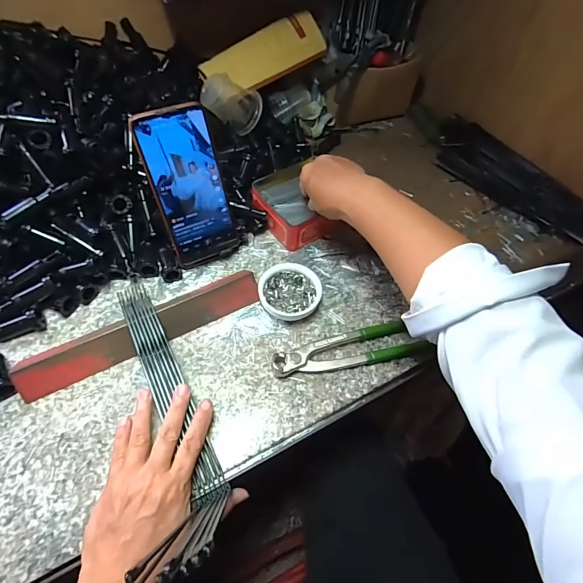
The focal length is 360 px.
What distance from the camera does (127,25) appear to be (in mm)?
539

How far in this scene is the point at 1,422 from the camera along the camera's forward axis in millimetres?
350

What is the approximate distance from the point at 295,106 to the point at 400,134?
0.732 feet

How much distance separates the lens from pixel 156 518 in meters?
0.29

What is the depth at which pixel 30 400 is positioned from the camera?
0.36 m

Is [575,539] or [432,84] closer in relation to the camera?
[575,539]

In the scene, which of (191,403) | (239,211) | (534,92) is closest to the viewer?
(191,403)

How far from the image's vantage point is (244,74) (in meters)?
0.58

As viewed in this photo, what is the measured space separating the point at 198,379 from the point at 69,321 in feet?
0.55

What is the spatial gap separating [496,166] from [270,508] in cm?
103.4

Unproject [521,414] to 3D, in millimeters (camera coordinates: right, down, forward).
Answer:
(148, 79, 233)

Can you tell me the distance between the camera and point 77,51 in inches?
17.72

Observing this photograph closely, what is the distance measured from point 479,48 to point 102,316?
74.5 centimetres

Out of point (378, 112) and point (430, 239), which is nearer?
point (430, 239)

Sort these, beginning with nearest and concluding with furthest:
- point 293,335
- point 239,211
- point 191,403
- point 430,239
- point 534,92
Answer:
point 430,239
point 191,403
point 293,335
point 239,211
point 534,92

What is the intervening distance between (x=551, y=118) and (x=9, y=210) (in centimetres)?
78.0

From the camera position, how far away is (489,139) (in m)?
0.68

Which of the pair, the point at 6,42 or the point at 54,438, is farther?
the point at 6,42

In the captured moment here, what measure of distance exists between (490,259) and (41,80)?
1.799 ft

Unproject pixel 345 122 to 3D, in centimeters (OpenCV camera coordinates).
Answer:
(10.5, -33.0, 70.8)

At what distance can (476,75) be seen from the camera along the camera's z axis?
0.66m

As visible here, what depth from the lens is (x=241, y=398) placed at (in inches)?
14.79

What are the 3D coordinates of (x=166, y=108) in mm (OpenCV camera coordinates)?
(-126, -185, 366)
